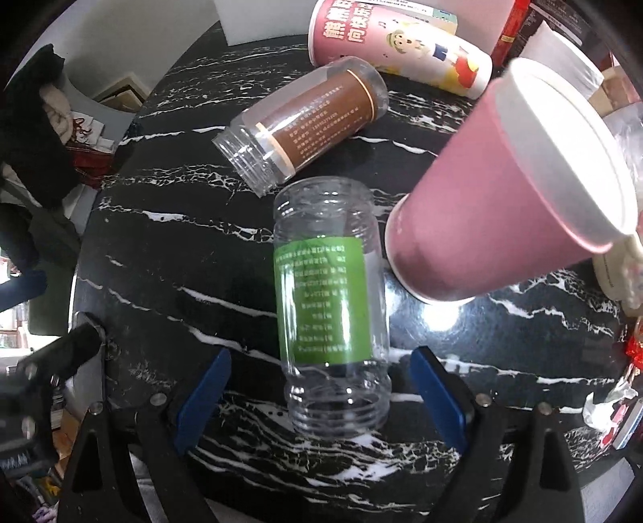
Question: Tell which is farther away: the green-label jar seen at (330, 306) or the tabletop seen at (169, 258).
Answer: the tabletop

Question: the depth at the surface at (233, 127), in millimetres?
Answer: roughly 126 mm

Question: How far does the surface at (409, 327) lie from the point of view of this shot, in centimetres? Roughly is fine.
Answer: roughly 16 cm

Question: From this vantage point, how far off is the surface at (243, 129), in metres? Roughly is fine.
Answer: roughly 0.12 m

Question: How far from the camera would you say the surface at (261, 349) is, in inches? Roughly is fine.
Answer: roughly 7 in

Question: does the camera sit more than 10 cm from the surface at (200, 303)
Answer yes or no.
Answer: yes

